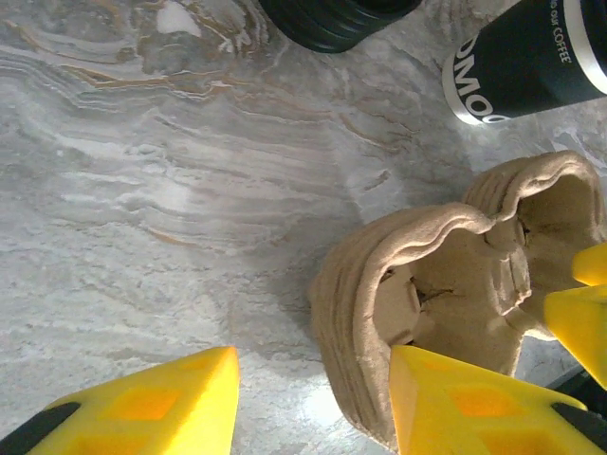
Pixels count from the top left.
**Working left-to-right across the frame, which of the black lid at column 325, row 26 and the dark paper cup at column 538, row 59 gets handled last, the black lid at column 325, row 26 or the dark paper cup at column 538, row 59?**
the dark paper cup

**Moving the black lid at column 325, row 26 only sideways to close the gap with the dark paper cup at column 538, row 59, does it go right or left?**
right

